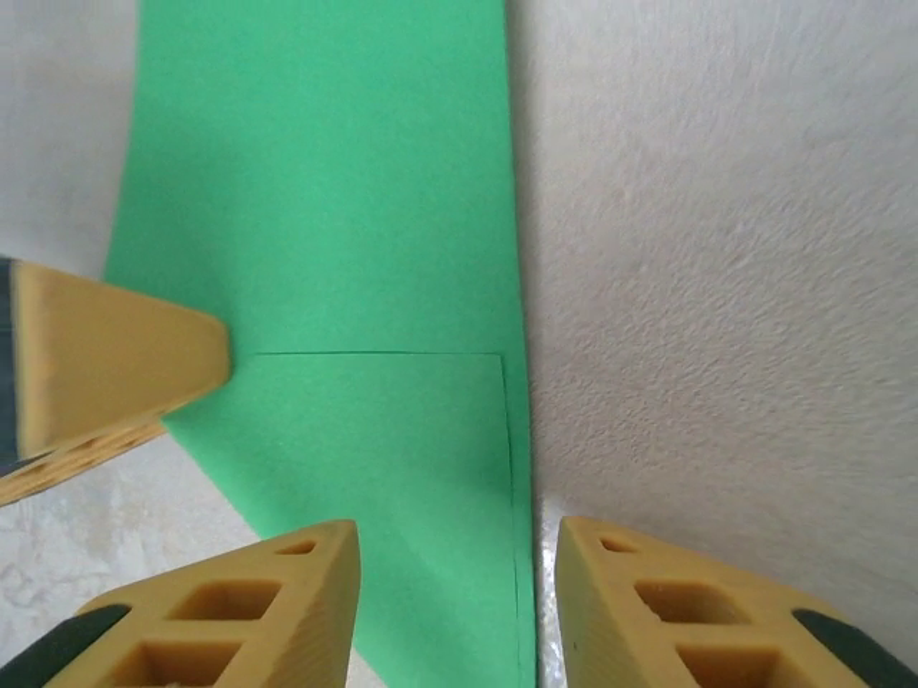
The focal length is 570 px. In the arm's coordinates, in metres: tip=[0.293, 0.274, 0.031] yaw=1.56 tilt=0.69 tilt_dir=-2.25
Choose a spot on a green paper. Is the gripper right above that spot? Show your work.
Green paper: pixel (317, 187)
Going straight down, the gripper lands at: (509, 513)
Error right in the picture ≈ -0.045 m
Error up in the picture ≈ 0.067 m
Picture right, in the arm's axes = (cos(yaw), sin(yaw)) = (cos(1.56), sin(1.56)) = (0.011, 1.000)
Picture up, in the arm's axes = (-sin(yaw), cos(yaw)) = (-1.000, 0.011)
Move = error right * picture right + error up * picture up = -0.045 * (0.011, 1.000) + 0.067 * (-1.000, 0.011) = (-0.067, -0.044) m
Goal = tip + move = (0.293, 0.274) + (-0.067, -0.044) = (0.226, 0.230) m
Distance to move = sqrt((-0.067)^2 + (-0.044)^2) = 0.080 m
Lined up (within 0.02 m)? 0.080 >= 0.02, so no
